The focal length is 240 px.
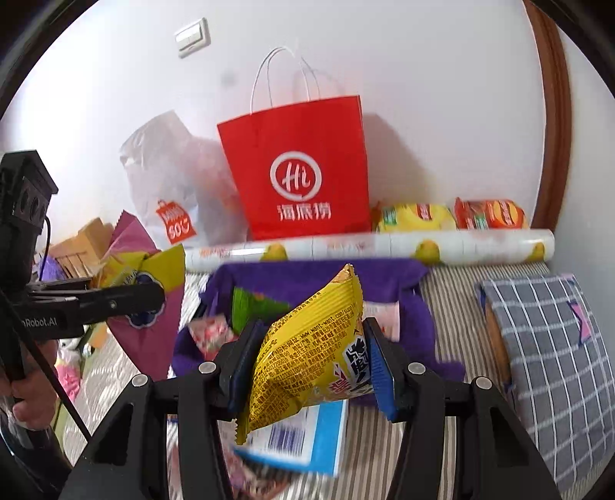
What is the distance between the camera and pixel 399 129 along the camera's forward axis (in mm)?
387

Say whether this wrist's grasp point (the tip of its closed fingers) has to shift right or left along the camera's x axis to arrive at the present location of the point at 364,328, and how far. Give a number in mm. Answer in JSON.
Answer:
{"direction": "right", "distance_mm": 23}

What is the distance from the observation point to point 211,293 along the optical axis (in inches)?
14.08

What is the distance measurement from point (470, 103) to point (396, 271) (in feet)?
1.247

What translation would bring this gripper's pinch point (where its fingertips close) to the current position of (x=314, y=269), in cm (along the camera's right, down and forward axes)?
(0.3, -2.5, 24.6)

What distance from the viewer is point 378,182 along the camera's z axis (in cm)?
46.2

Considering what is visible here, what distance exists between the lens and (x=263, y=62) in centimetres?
33.5

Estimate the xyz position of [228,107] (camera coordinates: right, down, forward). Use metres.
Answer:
(-0.179, -0.330, 0.403)

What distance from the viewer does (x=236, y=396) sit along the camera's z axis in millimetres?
69

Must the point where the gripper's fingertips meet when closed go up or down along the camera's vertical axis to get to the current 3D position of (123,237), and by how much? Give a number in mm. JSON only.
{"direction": "up", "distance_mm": 56}

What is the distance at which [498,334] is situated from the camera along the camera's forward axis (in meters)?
0.224

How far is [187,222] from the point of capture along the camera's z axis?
41.7 cm

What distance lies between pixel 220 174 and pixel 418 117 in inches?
16.06

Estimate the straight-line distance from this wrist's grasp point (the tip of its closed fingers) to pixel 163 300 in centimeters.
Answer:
10.2

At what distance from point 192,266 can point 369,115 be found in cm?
45.8

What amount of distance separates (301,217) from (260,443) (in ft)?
1.127

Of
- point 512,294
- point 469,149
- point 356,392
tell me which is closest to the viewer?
point 356,392

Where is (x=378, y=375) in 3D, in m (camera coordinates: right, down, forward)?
(0.026, 0.045, 0.085)

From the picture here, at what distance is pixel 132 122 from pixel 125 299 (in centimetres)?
64.7

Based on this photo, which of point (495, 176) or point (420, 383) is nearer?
point (420, 383)

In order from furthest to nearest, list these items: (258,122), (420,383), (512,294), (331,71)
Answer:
(331,71) → (258,122) → (512,294) → (420,383)

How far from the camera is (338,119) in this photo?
0.949 feet

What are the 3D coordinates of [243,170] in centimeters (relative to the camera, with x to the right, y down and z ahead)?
(-11.5, -15.3, 36.4)

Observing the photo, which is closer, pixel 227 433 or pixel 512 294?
pixel 227 433

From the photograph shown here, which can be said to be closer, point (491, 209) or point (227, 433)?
point (227, 433)

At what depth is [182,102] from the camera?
397 mm

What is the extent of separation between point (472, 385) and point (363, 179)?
13.02 inches
